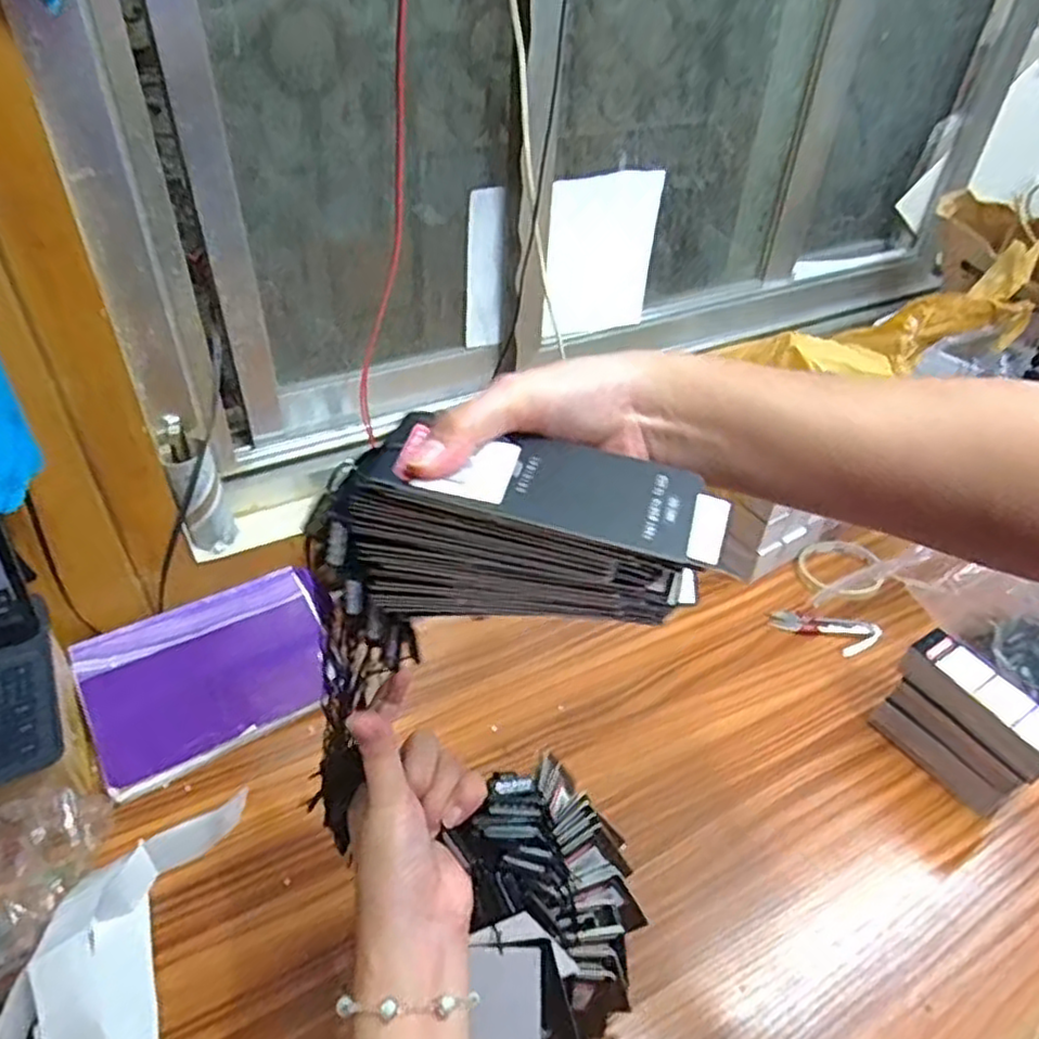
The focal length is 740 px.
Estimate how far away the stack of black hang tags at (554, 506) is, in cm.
28.6
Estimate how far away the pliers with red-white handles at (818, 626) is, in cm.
74.0
